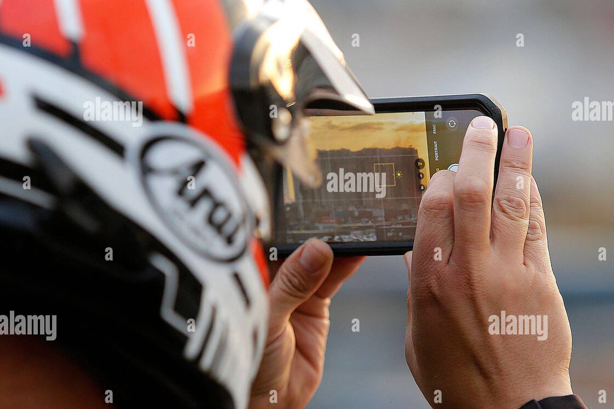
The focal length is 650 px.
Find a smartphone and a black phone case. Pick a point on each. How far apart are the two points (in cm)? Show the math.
Smartphone: pixel (378, 171), depth ≈ 37.9 cm
Black phone case: pixel (415, 107), depth ≈ 37.6 cm
Offset in the image plane ≈ 4.3 cm
Depth offset = 37.9 - 37.6 = 0.3 cm
Total distance = sqrt(offset in the image plane^2 + depth offset^2) = sqrt(4.3^2 + 0.3^2) = 4.3 cm
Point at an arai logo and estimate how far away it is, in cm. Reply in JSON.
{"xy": [195, 195], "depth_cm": 36.3}
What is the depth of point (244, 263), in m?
0.38
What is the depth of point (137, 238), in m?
0.36
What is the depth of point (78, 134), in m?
0.35
